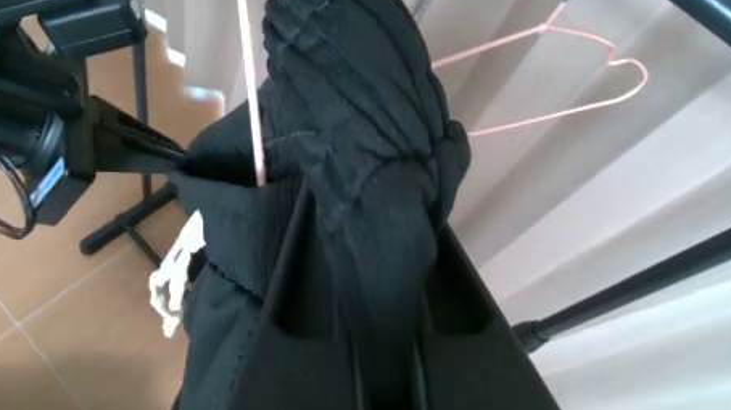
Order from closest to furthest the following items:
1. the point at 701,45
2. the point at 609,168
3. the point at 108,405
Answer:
1. the point at 701,45
2. the point at 609,168
3. the point at 108,405

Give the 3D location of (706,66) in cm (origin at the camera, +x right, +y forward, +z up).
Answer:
(46.7, 74.6, 19.1)

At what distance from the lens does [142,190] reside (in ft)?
4.67

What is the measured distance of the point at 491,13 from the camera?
90.1 cm

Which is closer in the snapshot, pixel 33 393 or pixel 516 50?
pixel 516 50

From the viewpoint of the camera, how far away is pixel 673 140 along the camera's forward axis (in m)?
0.84

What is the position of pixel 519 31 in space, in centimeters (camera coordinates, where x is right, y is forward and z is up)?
(24.8, 86.4, 28.4)

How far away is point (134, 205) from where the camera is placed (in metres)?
1.40

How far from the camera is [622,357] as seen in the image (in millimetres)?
1180

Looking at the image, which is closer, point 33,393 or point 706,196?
point 706,196

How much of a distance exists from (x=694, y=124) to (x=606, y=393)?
74.6 cm

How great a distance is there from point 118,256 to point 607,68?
1.20 m

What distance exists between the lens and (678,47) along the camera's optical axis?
2.481 ft

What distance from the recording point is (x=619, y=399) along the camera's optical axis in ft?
4.16

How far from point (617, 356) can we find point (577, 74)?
0.66 meters

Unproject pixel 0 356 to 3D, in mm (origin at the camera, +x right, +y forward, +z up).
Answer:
(-831, 1109, -346)

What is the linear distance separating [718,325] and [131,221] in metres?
1.33

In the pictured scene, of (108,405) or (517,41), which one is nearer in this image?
(517,41)

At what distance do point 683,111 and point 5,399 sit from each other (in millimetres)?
1414

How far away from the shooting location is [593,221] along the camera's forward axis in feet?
3.40

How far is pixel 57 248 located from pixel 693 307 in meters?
1.42

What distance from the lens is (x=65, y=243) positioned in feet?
4.23

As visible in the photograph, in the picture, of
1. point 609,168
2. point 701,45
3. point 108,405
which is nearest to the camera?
point 701,45
